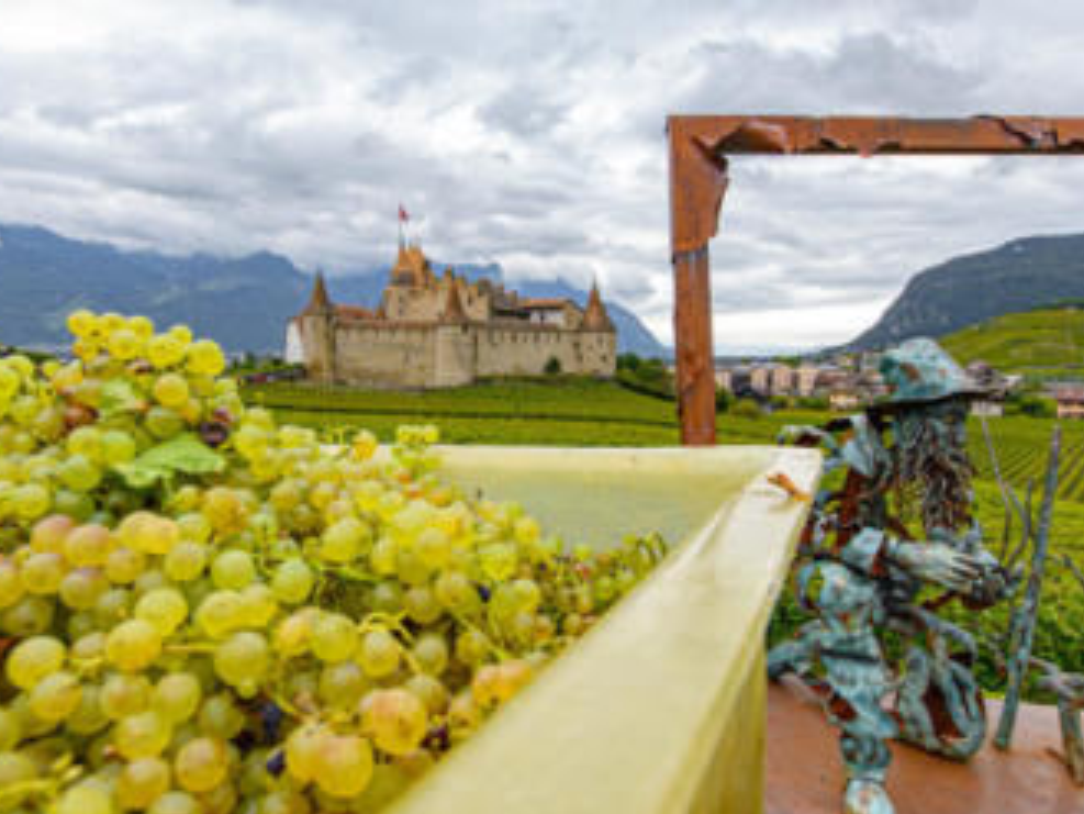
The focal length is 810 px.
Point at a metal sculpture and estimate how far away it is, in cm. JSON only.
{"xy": [894, 578], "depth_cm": 103.3}
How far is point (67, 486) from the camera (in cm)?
70.1
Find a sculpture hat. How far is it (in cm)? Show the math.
Position in the image: (924, 374)
Endpoints: (881, 370), (986, 387)
Size in the image = √((986 − 881)² + (387 − 370)²) = 106 px
True size ≈ 12.8 cm
Distance from the camera = focal length × true size / size in the image = 810 × 12.8 / 106 = 97.8 cm
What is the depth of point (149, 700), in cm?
64.8
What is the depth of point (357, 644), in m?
0.668
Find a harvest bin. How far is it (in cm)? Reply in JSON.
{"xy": [607, 713], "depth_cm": 62.0}
